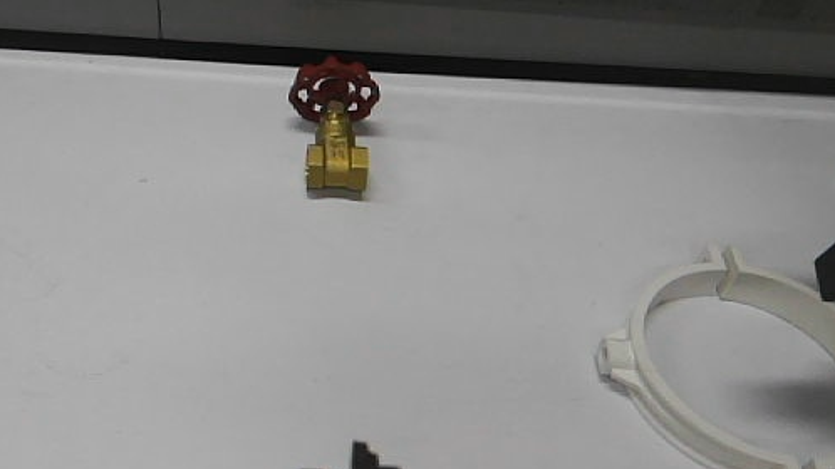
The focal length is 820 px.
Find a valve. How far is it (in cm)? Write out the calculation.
Location: (334, 94)
Endpoints: (327, 186), (336, 57)
Size in pixels = √((336 − 327)² + (186 − 57)²) = 129 px
Actual size ≈ 7.5 cm
Depth = focal length × actual size / size in pixels = 820 × 7.5 / 129 = 47.7 cm
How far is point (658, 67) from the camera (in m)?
0.559
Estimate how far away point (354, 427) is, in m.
0.370
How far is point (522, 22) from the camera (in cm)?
53.0
